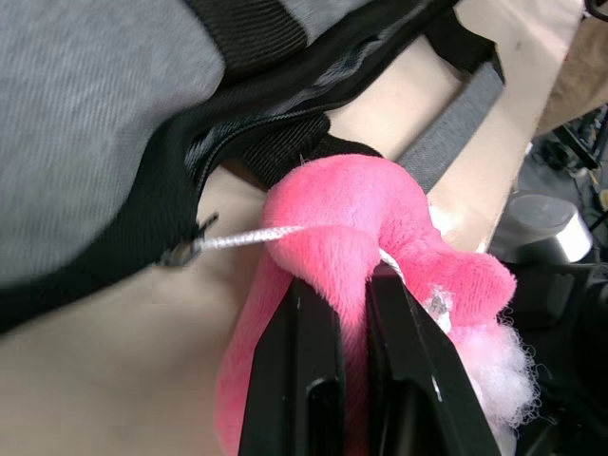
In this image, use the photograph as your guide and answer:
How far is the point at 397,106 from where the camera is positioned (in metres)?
0.186

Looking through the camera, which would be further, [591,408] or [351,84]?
[591,408]

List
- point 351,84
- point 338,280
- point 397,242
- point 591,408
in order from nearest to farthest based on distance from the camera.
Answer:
point 338,280
point 397,242
point 351,84
point 591,408

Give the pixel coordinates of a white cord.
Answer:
(249, 236)

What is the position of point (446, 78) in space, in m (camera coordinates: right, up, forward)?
(0.081, 0.084, 0.210)

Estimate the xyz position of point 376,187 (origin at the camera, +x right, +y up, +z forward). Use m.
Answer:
(0.019, 0.010, 0.099)

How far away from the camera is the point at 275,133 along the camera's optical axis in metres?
0.139

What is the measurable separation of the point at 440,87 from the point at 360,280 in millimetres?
170

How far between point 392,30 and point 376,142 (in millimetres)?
61

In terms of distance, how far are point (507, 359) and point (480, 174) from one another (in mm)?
127

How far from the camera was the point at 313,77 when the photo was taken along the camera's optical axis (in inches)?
5.56

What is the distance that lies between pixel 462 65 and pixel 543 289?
0.187m

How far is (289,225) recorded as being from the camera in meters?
0.083

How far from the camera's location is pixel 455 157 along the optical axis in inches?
7.46

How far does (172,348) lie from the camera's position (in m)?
0.107

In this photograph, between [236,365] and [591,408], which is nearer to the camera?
[236,365]

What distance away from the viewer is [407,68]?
0.198 m

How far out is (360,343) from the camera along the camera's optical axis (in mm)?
69
